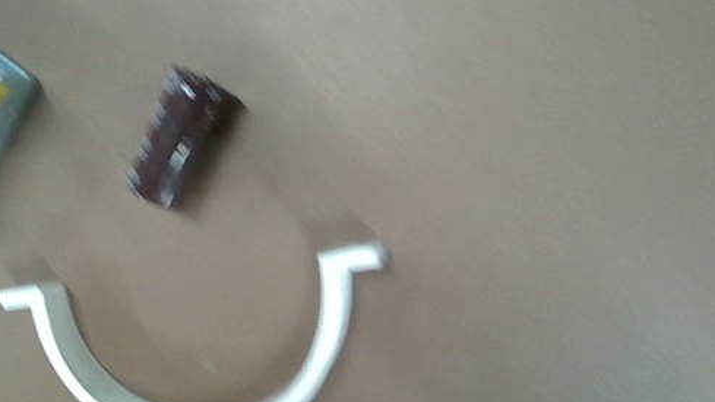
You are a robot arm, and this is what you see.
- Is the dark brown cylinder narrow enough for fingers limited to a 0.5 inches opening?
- No.
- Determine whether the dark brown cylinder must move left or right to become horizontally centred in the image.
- Right.
